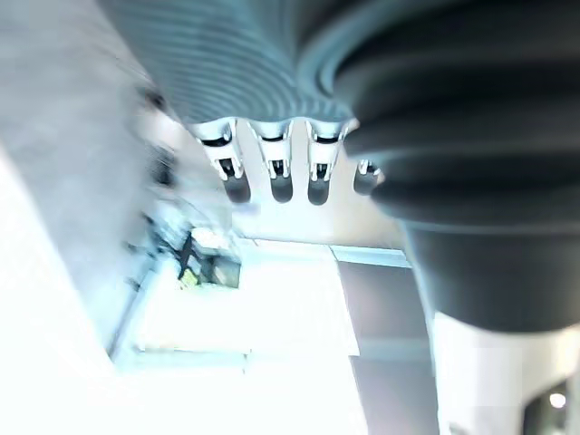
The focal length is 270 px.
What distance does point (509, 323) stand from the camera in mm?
69

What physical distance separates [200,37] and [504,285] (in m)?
0.09

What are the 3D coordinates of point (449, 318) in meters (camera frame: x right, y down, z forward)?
(0.043, 0.026, 0.077)

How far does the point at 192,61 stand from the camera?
0.07m

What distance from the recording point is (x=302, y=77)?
0.230ft

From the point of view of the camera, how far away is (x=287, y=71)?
0.231 feet

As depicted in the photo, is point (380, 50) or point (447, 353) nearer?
point (380, 50)

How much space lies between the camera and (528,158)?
54 mm

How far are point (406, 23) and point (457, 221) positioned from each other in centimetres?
4.1

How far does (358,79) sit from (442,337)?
7.5 centimetres

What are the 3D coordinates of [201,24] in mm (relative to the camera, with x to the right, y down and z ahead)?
(-22, -45, 62)

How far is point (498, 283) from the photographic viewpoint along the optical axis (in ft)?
0.22

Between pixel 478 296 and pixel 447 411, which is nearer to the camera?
pixel 478 296

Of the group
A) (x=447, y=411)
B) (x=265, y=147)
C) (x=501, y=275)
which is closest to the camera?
(x=501, y=275)

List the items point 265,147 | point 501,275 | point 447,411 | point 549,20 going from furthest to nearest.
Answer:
point 265,147
point 447,411
point 501,275
point 549,20

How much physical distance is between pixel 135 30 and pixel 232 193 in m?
0.09

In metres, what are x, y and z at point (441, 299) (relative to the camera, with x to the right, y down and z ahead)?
(0.040, 0.020, 0.077)

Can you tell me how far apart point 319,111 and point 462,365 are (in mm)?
86

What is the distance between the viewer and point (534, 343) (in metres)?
0.07

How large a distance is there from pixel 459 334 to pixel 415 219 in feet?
0.12

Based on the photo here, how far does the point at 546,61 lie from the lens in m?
0.05

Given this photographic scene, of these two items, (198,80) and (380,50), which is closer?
(380,50)

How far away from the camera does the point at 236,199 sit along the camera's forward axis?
0.15 metres
